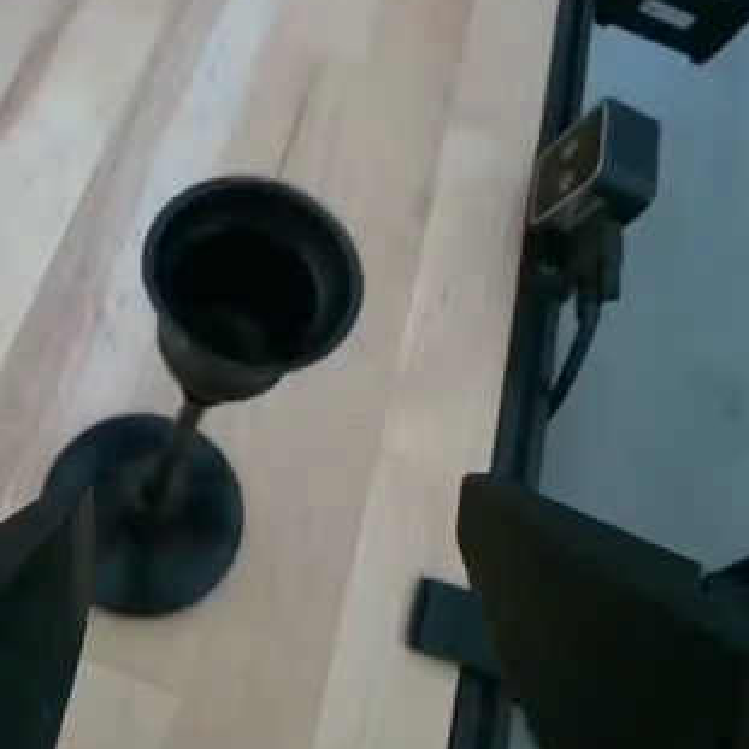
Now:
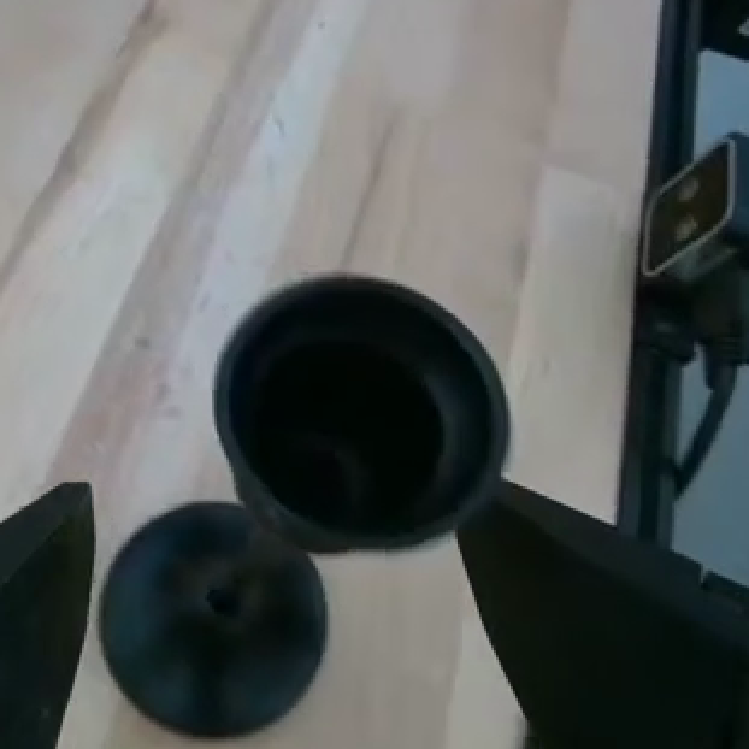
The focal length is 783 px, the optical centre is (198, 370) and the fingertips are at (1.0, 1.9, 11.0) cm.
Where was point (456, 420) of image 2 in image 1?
[326, 290]
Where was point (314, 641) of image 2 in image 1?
[232, 534]
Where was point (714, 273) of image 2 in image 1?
[586, 221]
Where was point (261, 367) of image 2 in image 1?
[181, 245]
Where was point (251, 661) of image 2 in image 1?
[176, 543]
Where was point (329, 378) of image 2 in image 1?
[235, 261]
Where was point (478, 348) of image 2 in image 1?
[348, 240]
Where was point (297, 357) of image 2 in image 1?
[211, 242]
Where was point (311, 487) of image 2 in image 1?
[220, 350]
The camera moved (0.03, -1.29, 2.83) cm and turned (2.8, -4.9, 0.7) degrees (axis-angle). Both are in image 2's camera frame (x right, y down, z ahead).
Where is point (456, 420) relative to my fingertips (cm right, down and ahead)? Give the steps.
In image 1: (326, 290)
Lens distortion: small
Corrected for the turn = (326, 290) rotated by (-2.8, 4.9, -0.7) degrees = (394, 325)
Disparity in y = 325 - 420 = -95 px
Pixels from centre = 325 - 370 = -45 px
Depth = (focal length · move down - pixels from centre · move ahead) / disparity = (783 · (-1.29) - (-45) · 2.83) / (-95) = (-1010.07 - (-127.35)) / (-95) = -882.72 / (-95) = 9.3 cm
Right of the camera = (x - centre x) · depth / focal length = (456 - 198) · 9.3 / 783 = 3.1 cm
Down from the camera = (y - centre y) · depth / focal length = (420 - 370) · 9.3 / 783 = 0.6 cm
From the fingertips = (right, down, depth) - fingertips = (3.1, 0.6, 9.3) - (1.0, 1.9, 11.0) = (2.1, -1.3, -1.7) cm
Between the fingers? maybe
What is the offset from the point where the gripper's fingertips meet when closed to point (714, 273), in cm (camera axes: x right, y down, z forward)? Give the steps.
In image 1: (586, 221)
Lens distortion: small
Corrected for the turn = (586, 221) rotated by (-2.8, 4.9, -0.7) degrees = (668, 249)
Disparity in x = 668 - 714 = -46 px
Pixels from centre = 668 - 198 = 470 px
Depth = (focal length · move right - pixels from centre · move ahead) / disparity = (783 · 0.03 - 470 · 2.83) / (-46) = (23.49 - 1330.1) / (-46) = -1306.61 / (-46) = 28.4 cm
Right of the camera ≈ 18.9 cm
Down from the camera ≈ -3.6 cm
From the fingertips = (right, down, depth) - fingertips = (18.9, -3.6, 28.4) - (1.0, 1.9, 11.0) = (17.9, -5.5, 17.4) cm
Between the fingers? no
